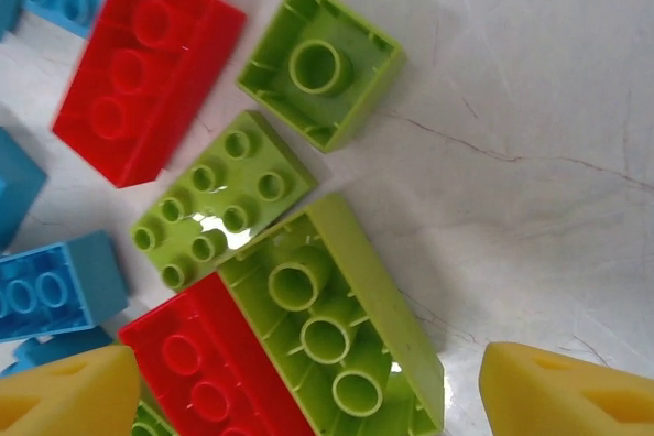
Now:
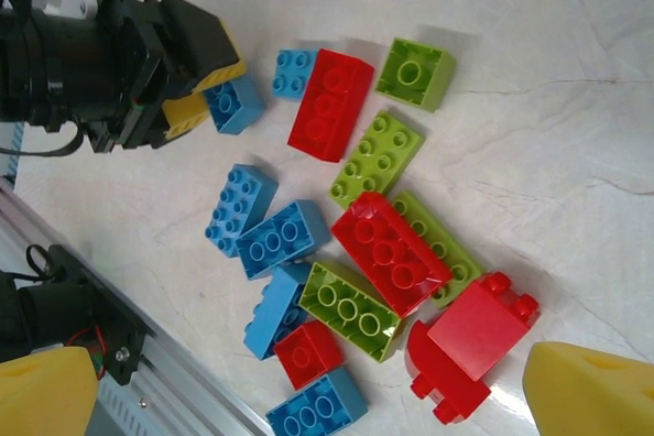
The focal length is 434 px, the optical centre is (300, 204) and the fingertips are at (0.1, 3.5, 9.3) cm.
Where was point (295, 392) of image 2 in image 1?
out of view
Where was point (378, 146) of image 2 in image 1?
[230, 183]
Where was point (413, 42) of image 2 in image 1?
out of view
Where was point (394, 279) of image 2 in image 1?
out of view
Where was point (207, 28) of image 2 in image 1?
out of view
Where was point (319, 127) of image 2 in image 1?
[117, 115]
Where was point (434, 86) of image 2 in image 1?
[360, 112]
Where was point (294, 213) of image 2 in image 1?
[60, 263]
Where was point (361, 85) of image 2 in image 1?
[217, 43]
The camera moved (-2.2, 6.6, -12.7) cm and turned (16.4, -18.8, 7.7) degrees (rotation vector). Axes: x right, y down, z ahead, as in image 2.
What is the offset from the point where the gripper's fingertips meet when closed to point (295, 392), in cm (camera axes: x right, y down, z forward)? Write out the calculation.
Same point in image 1: out of view, so can't triangulate
Depth ≈ 30.5 cm
Right of the camera = (x - centre x) · depth / focal length = (295 - 300) · 30.5 / 434 = -0.4 cm
Down from the camera = (y - centre y) · depth / focal length = (392 - 204) · 30.5 / 434 = 13.2 cm
From the fingertips = (right, down, depth) - fingertips = (-0.4, 13.2, 30.5) - (0.1, 3.5, 9.3) = (-0.5, 9.7, 21.2) cm
Between the fingers? no
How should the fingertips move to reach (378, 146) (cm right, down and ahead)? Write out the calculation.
Same point in image 1: (230, 183)
Lens distortion: small
With the camera's turn undone = (230, 183) rotated by (-16.4, 18.8, -7.7) degrees = (381, 310)
Parallax in y = 310 - 146 = 164 px
Pixels from centre = 310 - 204 = 106 px
Depth = (focal length · move down - pixels from centre · move ahead) / parallax = (434 · 6.6 - 106 · (-12.7)) / 164 = (2864.4 - (-1346.2)) / 164 = 4210.6 / 164 = 25.7 cm
Right of the camera = (x - centre x) · depth / focal length = (378 - 300) · 25.7 / 434 = 4.6 cm
Down from the camera = (y - centre y) · depth / focal length = (146 - 204) · 25.7 / 434 = -3.4 cm
From the fingertips = (right, down, depth) - fingertips = (4.6, -3.4, 25.7) - (0.1, 3.5, 9.3) = (4.5, -6.9, 16.4) cm
Between the fingers? no
